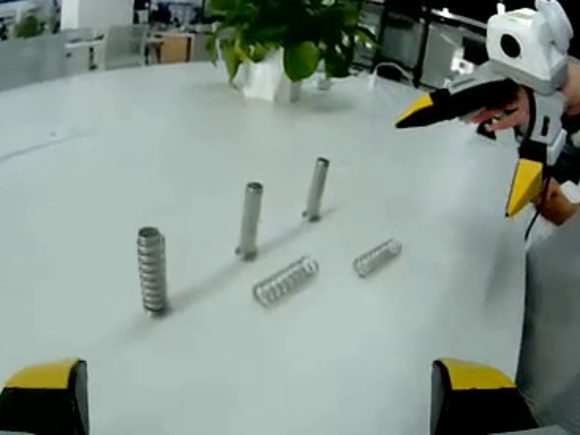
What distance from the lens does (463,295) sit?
0.25 metres

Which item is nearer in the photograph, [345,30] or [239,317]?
[239,317]

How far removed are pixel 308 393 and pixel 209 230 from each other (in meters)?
0.16

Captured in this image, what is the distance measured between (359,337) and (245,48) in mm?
638

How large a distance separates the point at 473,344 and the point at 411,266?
0.296 feet

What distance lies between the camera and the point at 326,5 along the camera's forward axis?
571mm

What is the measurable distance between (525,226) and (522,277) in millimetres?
156

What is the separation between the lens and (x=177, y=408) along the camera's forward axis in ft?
0.45

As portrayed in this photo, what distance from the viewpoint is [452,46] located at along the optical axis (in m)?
4.84

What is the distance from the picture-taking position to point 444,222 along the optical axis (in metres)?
0.36

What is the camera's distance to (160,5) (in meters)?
4.57

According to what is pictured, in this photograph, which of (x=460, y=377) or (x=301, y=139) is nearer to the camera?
(x=460, y=377)

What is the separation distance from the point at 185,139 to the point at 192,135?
0.084 feet

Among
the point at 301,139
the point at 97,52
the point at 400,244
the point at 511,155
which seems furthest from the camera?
the point at 97,52

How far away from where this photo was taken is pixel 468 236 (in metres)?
0.34

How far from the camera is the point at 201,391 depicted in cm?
15.0

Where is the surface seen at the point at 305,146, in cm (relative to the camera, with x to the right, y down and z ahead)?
(2.4, -10.4, 48.5)

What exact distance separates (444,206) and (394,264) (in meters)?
0.17

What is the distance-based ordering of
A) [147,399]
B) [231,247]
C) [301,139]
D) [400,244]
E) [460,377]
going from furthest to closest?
[301,139], [400,244], [231,247], [147,399], [460,377]

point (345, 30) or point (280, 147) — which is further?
point (345, 30)

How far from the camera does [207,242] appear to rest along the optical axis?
0.26 m

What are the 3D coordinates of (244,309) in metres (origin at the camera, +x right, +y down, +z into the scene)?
(-0.028, 0.058, 0.205)

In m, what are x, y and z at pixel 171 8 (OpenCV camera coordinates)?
(-1.927, -3.607, 4.674)
